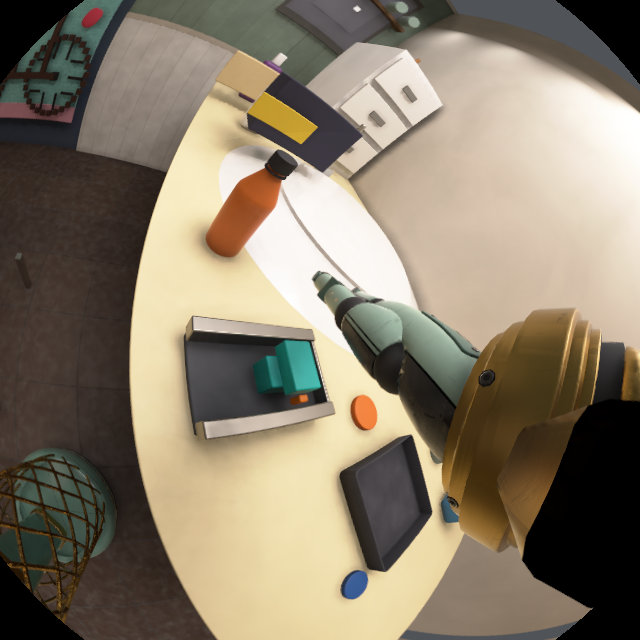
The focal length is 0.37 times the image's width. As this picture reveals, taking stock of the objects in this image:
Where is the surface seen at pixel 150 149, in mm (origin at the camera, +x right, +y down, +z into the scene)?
(-1255, -1263, 1133)

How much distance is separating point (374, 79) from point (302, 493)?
1111mm

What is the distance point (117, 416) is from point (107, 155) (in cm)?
182.7

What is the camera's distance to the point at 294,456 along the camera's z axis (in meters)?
0.217

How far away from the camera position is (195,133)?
35.0cm

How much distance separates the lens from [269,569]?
5.08 inches

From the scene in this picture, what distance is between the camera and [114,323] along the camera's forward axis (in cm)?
80.4

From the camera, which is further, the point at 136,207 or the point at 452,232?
the point at 136,207

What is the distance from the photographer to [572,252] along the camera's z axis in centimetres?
38.0

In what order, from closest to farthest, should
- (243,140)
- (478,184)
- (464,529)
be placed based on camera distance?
(464,529), (243,140), (478,184)

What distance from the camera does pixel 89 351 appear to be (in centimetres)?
67.0

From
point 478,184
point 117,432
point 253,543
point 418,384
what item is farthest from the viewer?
point 117,432

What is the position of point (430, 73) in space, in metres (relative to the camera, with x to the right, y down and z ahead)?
(0.578, -1.289, 0.669)

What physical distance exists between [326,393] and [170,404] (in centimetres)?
15.6

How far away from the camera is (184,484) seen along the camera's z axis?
135 millimetres

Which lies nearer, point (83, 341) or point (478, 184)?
point (478, 184)

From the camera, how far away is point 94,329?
0.719 meters

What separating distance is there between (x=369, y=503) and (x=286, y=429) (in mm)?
159

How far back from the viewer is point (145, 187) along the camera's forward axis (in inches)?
46.58

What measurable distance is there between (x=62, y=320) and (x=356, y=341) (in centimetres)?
124.2

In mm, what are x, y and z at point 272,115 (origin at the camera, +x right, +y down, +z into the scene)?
(-85, -366, 313)

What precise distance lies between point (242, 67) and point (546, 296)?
45.03 inches

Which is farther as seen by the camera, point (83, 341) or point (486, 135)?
point (83, 341)
